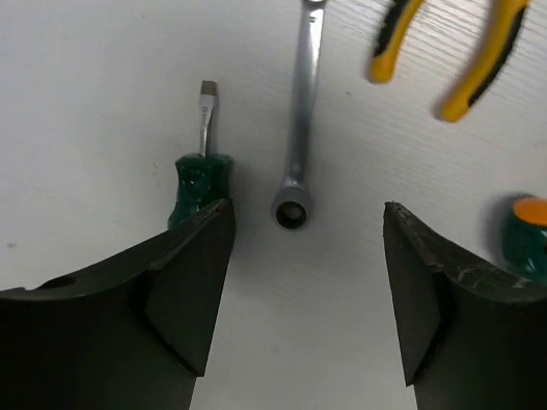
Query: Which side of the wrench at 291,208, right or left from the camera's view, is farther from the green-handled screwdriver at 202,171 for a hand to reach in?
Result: right
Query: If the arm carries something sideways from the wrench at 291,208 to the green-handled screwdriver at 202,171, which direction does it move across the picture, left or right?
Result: left
